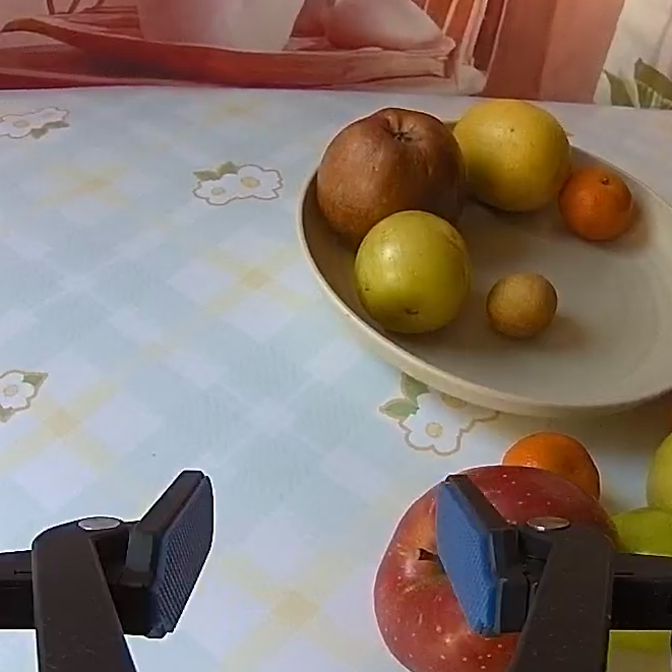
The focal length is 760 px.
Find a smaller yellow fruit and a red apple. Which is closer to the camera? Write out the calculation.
Smaller yellow fruit: at (525, 298), depth ≈ 29.2 cm
Red apple: at (423, 624), depth ≈ 18.0 cm
Comparison: 18.0 < 29.2
Answer: red apple
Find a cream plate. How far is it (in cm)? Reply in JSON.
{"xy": [643, 303], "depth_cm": 33.2}
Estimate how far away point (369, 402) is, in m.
0.283
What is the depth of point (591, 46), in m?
0.585
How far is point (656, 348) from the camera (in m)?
0.306
